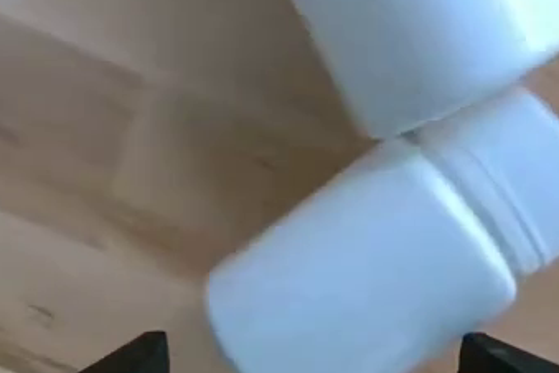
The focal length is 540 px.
Dragging a cursor across the photo from the right edge to the left edge, which would it pass first, the white cap at column 505, row 151 or the bottle at column 385, row 268?
the white cap
Reading the image line by line, starting at the top like a page of text, which of the bottle at column 385, row 268 or the white cap at column 505, row 151 comes earlier?
the white cap
If I poke the left side of the bottle at column 385, row 268, as seen in the image, does it move closer to the white cap at column 505, row 151?
yes
If a level laser beam moves upward across the image from its bottom, which of the bottle at column 385, row 268 or the white cap at column 505, row 151 does it cross first?
the bottle
